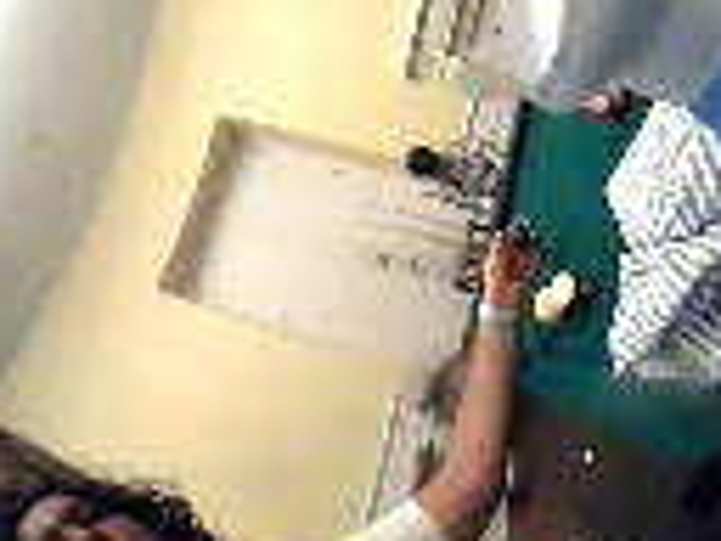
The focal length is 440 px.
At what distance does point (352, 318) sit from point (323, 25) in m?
2.254

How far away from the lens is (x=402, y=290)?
3.300 meters

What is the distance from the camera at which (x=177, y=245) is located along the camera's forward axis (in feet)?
11.369

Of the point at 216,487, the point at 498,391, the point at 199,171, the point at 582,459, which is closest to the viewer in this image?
the point at 582,459

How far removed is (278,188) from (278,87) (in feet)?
2.738

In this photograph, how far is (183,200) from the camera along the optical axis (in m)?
3.706

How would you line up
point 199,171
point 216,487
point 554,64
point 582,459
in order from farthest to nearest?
point 199,171 > point 216,487 > point 582,459 > point 554,64

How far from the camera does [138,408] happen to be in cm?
289.2

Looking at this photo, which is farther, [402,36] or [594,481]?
[402,36]

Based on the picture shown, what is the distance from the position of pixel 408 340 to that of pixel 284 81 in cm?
225.9

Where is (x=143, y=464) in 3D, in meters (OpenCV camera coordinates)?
(-1.465, 1.281, 2.681)

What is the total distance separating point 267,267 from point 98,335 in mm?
1431

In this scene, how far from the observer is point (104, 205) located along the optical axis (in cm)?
372.6

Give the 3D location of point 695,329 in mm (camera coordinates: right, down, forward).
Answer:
(246, 50, 264)

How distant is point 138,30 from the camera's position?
335.1 centimetres

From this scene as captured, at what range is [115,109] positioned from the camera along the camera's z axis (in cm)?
355.0

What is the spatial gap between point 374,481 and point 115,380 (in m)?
1.943

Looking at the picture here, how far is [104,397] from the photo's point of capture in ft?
9.558

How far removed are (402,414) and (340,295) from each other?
99.7 centimetres

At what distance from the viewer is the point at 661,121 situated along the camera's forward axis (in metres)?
0.304

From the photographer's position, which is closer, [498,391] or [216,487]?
[498,391]

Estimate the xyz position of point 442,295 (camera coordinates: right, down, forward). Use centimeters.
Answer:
(60.6, 19.4, 324.1)

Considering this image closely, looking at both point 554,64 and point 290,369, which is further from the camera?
point 290,369
